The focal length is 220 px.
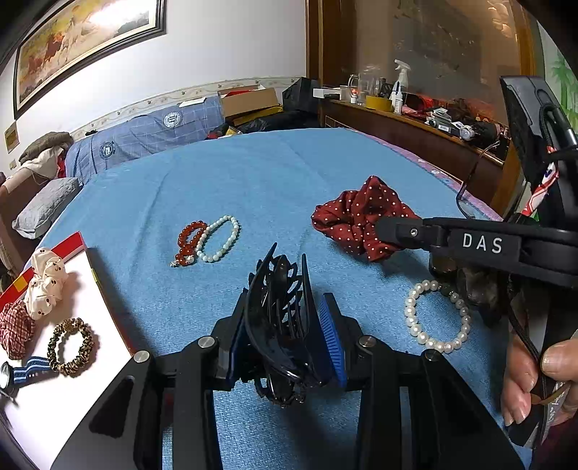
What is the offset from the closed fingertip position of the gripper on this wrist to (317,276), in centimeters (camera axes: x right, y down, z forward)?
(2.7, -0.5, 6.6)

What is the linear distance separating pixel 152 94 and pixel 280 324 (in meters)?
2.004

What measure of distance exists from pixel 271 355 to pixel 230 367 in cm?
2.0

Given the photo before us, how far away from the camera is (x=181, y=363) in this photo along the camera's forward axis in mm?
65

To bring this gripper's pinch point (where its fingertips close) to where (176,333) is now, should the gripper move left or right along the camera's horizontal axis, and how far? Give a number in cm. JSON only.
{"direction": "left", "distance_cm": 8.7}

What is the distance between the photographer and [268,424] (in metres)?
0.101

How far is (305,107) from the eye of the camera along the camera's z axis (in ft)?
4.203

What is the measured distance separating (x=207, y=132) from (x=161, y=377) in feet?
5.197

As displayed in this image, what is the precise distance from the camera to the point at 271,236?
239mm

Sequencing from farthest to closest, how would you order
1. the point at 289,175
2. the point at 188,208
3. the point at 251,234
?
the point at 289,175 > the point at 188,208 > the point at 251,234

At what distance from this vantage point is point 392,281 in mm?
188

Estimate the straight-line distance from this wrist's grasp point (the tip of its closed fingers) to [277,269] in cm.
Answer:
2.0

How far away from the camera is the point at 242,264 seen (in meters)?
0.208

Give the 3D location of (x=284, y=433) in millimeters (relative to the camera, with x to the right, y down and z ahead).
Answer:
(-2, 114, 97)

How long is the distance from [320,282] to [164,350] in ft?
0.466

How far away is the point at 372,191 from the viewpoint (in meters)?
0.150

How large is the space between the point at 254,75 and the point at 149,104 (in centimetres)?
89.1

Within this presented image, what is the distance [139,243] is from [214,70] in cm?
177.4

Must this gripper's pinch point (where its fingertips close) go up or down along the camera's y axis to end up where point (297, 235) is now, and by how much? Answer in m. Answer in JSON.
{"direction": "up", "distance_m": 0.042}

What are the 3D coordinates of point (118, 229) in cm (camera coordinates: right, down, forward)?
(-24.4, -2.0, 25.4)

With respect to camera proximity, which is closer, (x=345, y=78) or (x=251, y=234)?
(x=251, y=234)

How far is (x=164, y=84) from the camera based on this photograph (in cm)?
123.6

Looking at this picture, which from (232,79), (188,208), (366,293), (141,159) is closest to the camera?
(366,293)

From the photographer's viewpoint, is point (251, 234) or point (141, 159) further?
point (141, 159)

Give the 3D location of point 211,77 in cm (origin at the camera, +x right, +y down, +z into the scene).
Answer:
(-60.3, -131.1, 132.7)

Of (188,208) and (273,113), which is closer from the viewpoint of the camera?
(188,208)

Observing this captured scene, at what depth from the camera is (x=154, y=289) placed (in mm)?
181
